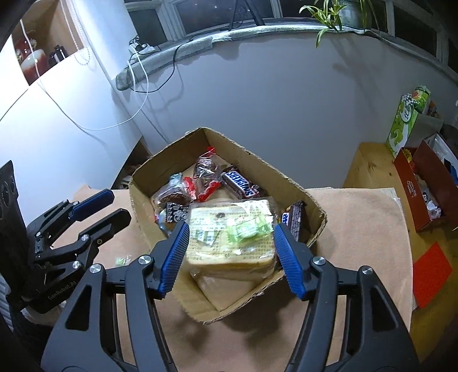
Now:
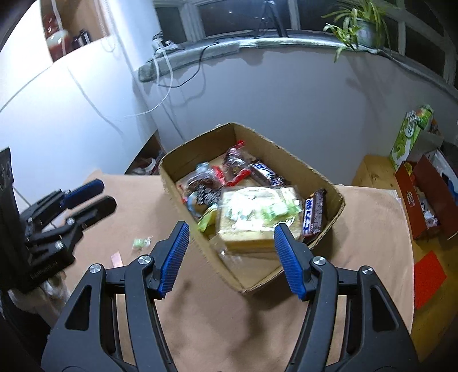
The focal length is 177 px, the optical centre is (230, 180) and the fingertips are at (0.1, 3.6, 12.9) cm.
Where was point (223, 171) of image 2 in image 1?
[193, 183]
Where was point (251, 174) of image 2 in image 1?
[224, 184]
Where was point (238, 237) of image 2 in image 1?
[205, 260]
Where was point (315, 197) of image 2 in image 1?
[292, 211]
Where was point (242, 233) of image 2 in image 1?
[209, 256]
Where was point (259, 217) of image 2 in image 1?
[226, 238]
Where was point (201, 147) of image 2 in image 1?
[173, 156]
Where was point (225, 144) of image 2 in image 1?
[198, 151]
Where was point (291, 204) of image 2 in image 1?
[262, 222]
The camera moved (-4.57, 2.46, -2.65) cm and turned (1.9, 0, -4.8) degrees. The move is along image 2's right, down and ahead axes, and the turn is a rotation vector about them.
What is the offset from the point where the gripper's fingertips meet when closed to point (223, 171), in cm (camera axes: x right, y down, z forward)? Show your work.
Same point in image 1: (193, 183)
Lens distortion: small
Corrected for the turn = (193, 183) rotated by (-1.9, 0, 4.8) degrees = (193, 186)
Shift in x = 193 - 223 = -30 px
Pixels from centre = 193 - 230 = -37 px
Depth = (focal length · move right - pixels from centre · move ahead) / shift = (177 · (-4.57) - (-37) · (-2.65)) / (-30) = (-808.89 - 98.05) / (-30) = -906.94 / (-30) = 30.2 cm
Right of the camera = (x - centre x) · depth / focal length = (223 - 230) · 30.2 / 177 = -1.2 cm
Down from the camera = (y - centre y) · depth / focal length = (171 - 180) · 30.2 / 177 = -1.5 cm
From the fingertips = (right, down, depth) - fingertips = (-1.2, -1.5, 30.2) - (0.1, 3.6, 12.9) = (-1.3, -5.1, 17.3) cm
If I closed now, would that point be between the fingertips? no
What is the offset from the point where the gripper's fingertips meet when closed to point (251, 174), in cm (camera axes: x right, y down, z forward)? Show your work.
Same point in image 1: (224, 184)
Lens distortion: small
Corrected for the turn = (224, 184) rotated by (-1.9, 0, 4.8) degrees = (223, 189)
Shift in x = 223 - 251 = -28 px
Pixels from centre = 223 - 230 = -7 px
Depth = (focal length · move right - pixels from centre · move ahead) / shift = (177 · (-4.57) - (-7) · (-2.65)) / (-28) = (-808.89 - 18.55) / (-28) = -827.44 / (-28) = 29.6 cm
Right of the camera = (x - centre x) · depth / focal length = (251 - 230) · 29.6 / 177 = 3.5 cm
Down from the camera = (y - centre y) · depth / focal length = (174 - 180) · 29.6 / 177 = -1.0 cm
From the fingertips = (right, down, depth) - fingertips = (3.5, -1.0, 29.6) - (0.1, 3.6, 12.9) = (3.4, -4.6, 16.7) cm
If I closed now, would that point be between the fingertips? no
